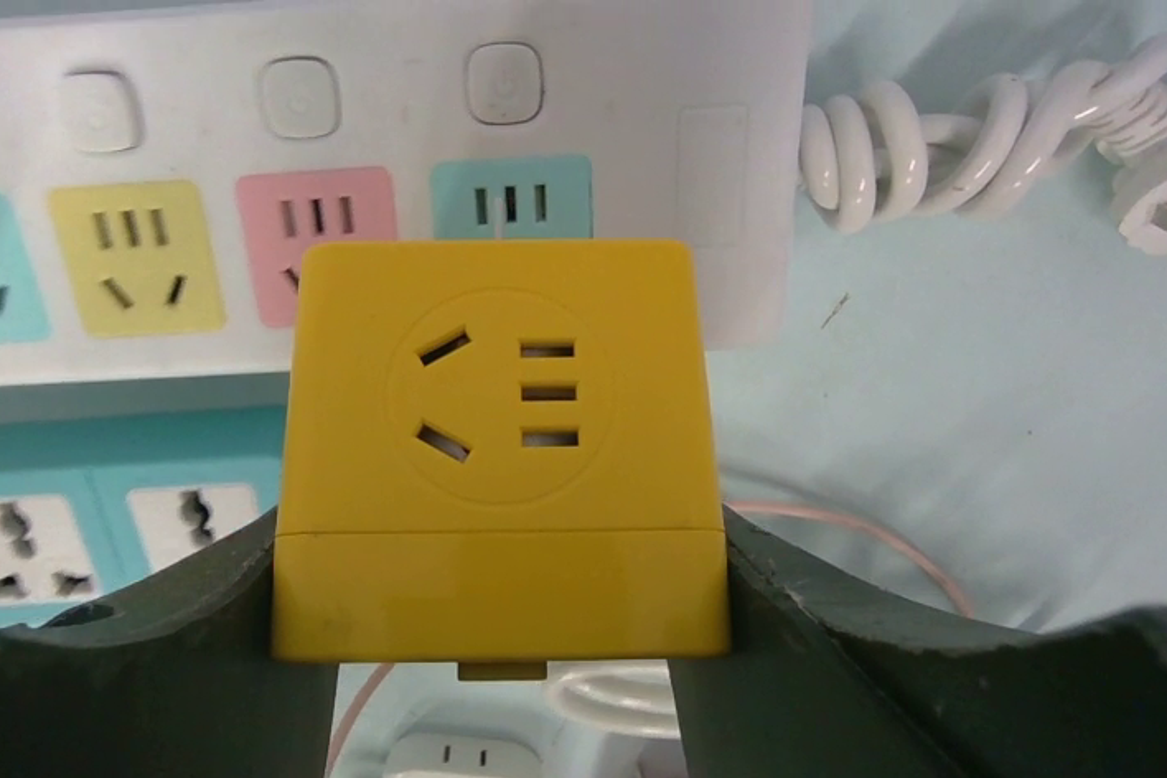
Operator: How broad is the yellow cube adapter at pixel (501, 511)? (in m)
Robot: approximately 0.055 meters
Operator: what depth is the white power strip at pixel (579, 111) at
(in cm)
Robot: approximately 14.3 centimeters
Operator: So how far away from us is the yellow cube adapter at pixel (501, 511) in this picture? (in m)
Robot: approximately 0.089 meters
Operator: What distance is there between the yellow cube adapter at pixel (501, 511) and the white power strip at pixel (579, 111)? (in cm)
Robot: approximately 9.1 centimeters
